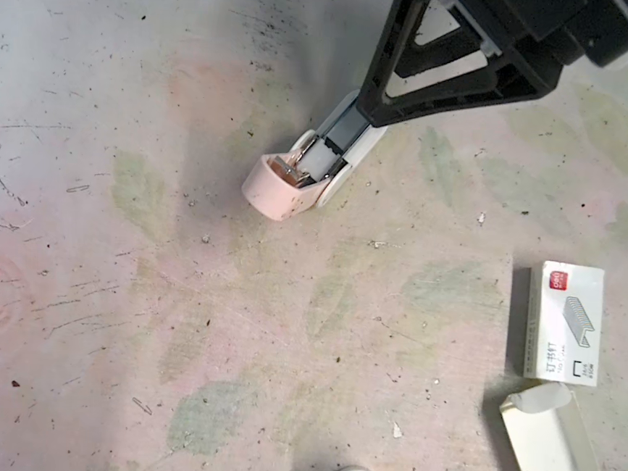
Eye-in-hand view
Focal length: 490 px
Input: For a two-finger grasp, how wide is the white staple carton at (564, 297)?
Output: 0.035 m
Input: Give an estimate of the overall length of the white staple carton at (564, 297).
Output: 0.054 m
